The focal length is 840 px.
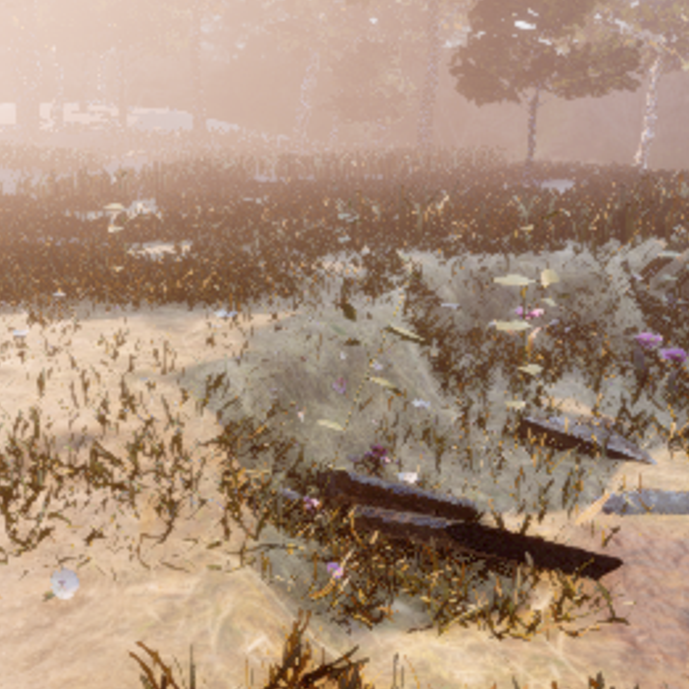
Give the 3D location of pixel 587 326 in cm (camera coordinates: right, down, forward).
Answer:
(378, -37, 1465)

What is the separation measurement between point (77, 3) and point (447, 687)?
261 ft

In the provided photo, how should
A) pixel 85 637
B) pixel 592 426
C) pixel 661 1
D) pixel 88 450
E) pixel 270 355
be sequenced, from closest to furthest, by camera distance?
1. pixel 85 637
2. pixel 88 450
3. pixel 270 355
4. pixel 592 426
5. pixel 661 1

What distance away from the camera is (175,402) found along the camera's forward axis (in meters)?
7.68

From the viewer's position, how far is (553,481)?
8.16 m

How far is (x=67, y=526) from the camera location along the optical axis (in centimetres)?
592

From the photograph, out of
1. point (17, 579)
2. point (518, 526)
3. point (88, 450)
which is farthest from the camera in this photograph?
point (518, 526)

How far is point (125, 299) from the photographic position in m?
10.8

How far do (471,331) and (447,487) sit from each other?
5932mm

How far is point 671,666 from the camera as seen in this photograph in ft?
19.8

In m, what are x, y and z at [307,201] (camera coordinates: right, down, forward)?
(-1.16, -3.88, 22.61)

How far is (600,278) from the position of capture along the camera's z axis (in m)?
15.3

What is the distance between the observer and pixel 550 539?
762 cm

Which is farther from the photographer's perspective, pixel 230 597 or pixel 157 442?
pixel 157 442

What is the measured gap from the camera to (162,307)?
36.6 feet

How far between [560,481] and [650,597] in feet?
6.79

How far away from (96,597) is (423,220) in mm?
13681

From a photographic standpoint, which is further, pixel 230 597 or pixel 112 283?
pixel 112 283

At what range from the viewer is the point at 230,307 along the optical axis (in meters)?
10.4

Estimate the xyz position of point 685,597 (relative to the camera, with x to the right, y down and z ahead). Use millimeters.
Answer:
(2394, 1819, 6864)

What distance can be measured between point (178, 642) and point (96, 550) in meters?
1.11

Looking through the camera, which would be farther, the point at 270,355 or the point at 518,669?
the point at 270,355

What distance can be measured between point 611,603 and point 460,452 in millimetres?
2776
